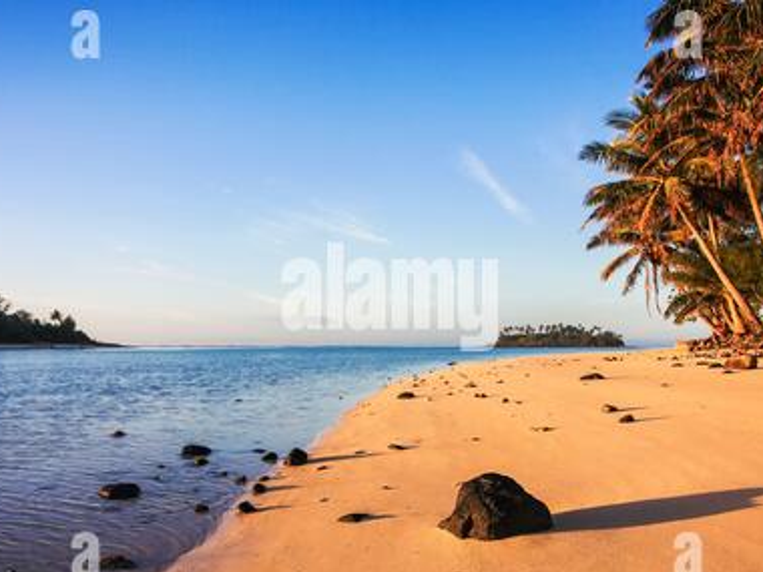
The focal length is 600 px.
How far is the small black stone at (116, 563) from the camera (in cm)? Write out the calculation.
Edge pixels: (99, 562), (135, 562)
Physical span ≈ 35.2 cm
Apparent span = 135 − 99 = 36 px
Distance from the camera = focal length × physical span ÷ apparent span = 600 × 35.2 ÷ 36 = 586.7 cm
